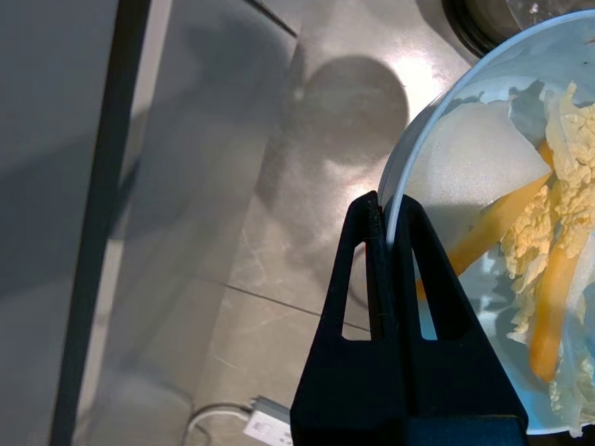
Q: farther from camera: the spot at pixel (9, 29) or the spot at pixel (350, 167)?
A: the spot at pixel (350, 167)
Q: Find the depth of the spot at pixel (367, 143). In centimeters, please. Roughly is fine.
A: 59 cm
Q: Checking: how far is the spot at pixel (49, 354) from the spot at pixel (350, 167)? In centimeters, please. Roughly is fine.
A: 48 cm
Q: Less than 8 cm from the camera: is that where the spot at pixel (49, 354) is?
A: no
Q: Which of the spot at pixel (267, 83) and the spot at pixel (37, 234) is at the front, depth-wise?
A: the spot at pixel (37, 234)
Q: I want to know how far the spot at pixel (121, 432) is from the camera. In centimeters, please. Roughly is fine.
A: 33 cm
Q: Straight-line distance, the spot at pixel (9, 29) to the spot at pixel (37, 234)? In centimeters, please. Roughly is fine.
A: 6 cm
